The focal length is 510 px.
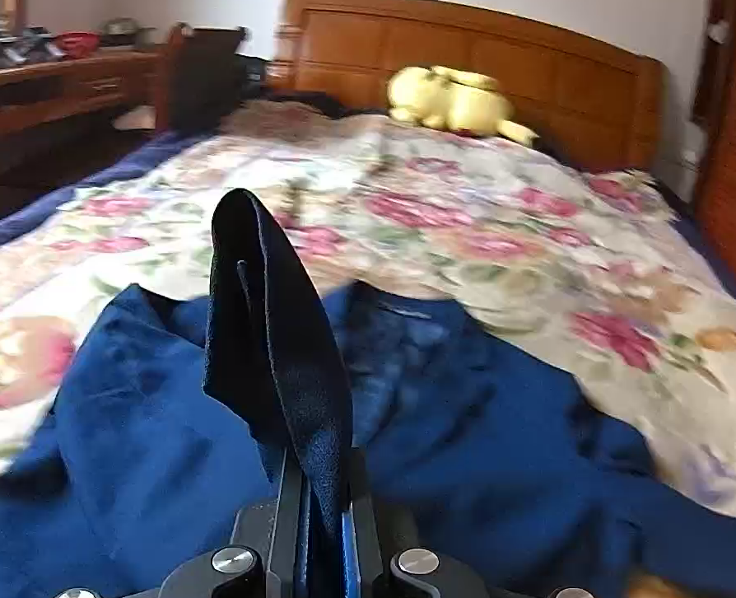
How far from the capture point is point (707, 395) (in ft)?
1.821

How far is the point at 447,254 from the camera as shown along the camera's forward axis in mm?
864

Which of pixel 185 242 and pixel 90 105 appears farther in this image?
pixel 90 105

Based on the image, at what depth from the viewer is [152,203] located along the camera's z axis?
88.9cm

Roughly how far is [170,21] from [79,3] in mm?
412

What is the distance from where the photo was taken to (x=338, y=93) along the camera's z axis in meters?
1.757

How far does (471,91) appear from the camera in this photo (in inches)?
58.65

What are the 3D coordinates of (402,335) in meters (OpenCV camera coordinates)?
(0.040, 0.041, 0.578)

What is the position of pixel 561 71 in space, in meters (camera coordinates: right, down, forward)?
(0.700, -0.817, 1.609)

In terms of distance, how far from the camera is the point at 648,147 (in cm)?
161.9

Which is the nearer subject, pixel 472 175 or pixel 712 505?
pixel 712 505

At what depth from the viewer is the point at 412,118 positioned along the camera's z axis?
1.537 metres

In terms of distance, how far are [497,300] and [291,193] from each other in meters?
0.498

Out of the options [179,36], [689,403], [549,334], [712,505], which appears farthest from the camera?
[179,36]

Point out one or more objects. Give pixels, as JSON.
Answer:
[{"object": "jacket", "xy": [177, 448]}, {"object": "sleeve", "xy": [276, 349]}]

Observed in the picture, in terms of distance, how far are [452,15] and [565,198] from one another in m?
0.860

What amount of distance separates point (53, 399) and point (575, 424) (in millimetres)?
510

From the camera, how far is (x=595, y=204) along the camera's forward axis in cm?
127.6
